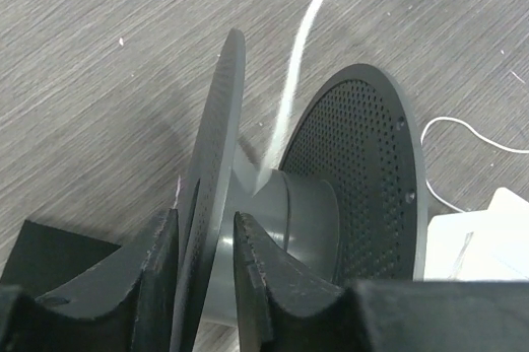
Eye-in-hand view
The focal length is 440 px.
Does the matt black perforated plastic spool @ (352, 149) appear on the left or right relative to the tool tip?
right
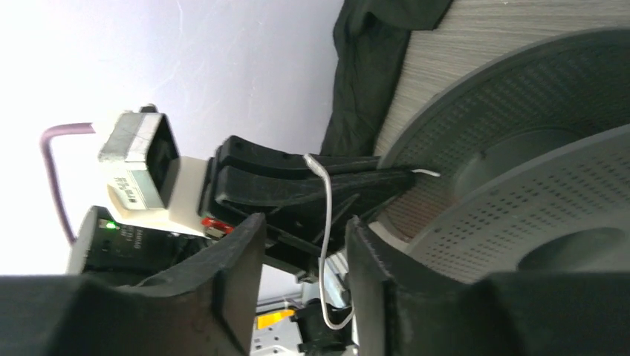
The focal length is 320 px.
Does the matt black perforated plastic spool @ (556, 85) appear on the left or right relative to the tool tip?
right
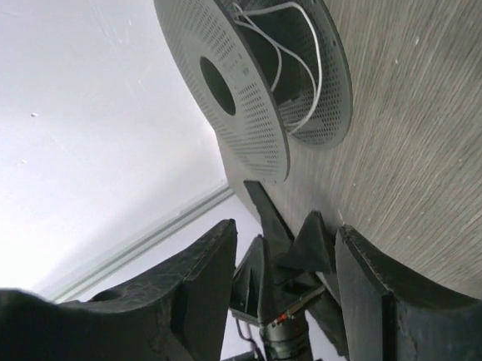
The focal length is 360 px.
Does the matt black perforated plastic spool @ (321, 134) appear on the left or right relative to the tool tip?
right
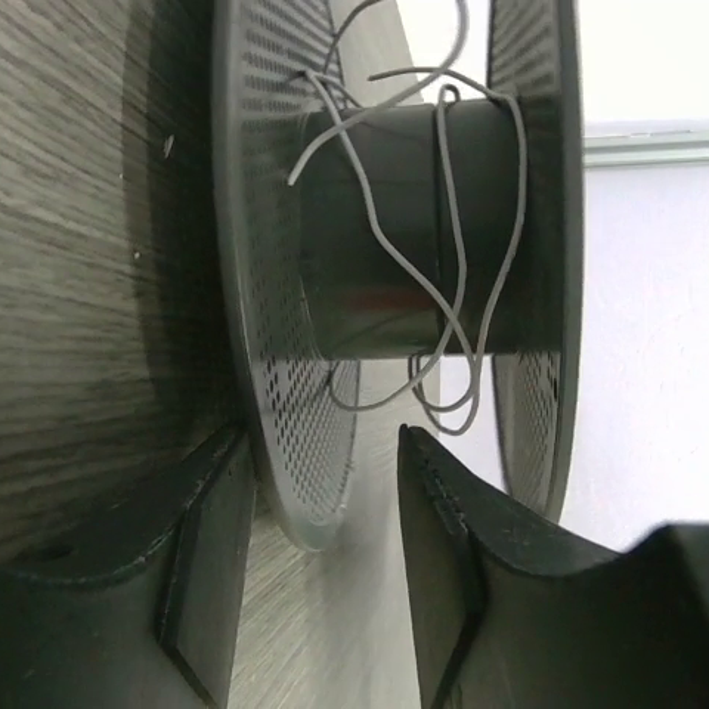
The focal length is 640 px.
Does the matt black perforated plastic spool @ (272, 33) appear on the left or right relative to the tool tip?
left
